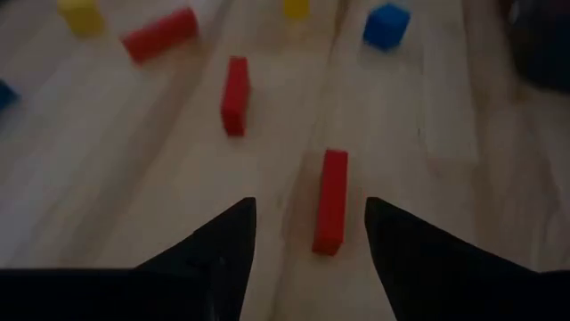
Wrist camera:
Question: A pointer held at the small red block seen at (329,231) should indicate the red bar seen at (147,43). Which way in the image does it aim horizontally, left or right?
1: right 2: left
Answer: 2

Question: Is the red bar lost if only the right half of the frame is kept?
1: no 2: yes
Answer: 2

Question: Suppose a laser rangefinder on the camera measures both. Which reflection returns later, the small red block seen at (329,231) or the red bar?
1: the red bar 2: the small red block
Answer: 1

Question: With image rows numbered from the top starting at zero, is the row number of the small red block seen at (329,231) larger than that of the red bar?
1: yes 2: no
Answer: 1

